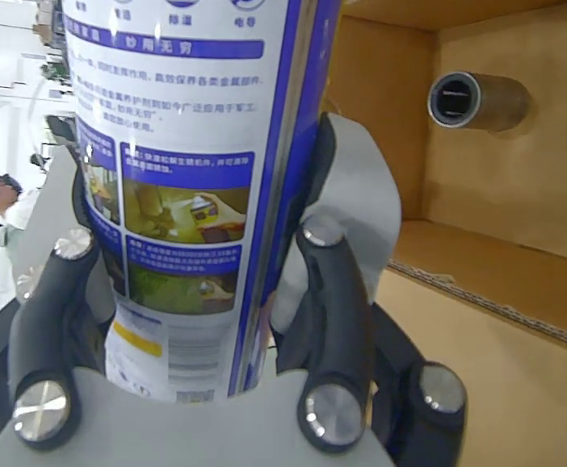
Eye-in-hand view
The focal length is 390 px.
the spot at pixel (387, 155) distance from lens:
453 millimetres
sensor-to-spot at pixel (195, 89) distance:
65 millimetres
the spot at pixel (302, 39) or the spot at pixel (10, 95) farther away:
The spot at pixel (10, 95)
